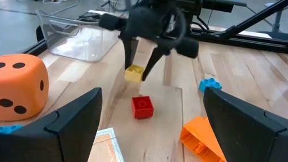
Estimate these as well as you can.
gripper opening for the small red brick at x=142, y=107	3.6 cm
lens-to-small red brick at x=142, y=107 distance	30.3 cm
